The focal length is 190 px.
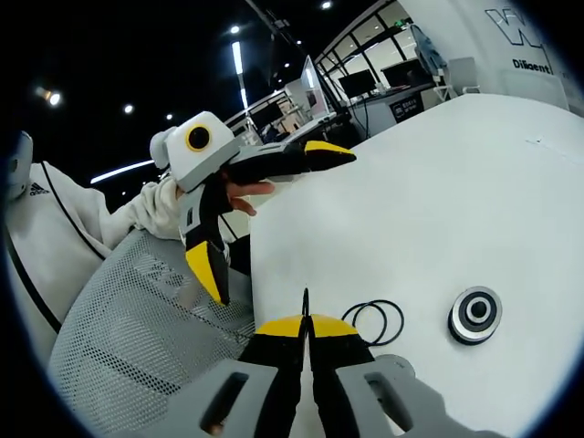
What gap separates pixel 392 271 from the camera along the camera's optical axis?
0.169 meters

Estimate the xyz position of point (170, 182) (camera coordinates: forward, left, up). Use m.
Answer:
(0.211, 0.175, 0.057)

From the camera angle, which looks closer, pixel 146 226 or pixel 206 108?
pixel 146 226

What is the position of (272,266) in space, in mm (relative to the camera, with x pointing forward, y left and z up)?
(283, 43, -63)

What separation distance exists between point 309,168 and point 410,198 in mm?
153

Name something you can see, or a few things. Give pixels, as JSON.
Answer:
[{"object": "metal wheel", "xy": [476, 315]}]

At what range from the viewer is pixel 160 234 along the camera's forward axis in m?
0.221

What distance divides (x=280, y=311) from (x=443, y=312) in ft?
0.548

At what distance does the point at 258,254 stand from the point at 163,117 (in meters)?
4.322

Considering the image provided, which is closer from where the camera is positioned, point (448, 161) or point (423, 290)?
point (423, 290)

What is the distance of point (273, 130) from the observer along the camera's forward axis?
3.522m

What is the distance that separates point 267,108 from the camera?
10.284 ft

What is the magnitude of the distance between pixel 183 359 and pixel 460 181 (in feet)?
1.314

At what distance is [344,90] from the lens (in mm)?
2070

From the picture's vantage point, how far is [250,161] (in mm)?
185

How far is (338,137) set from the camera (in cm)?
250.2

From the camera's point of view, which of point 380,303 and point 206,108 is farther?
point 206,108

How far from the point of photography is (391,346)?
0.374 feet
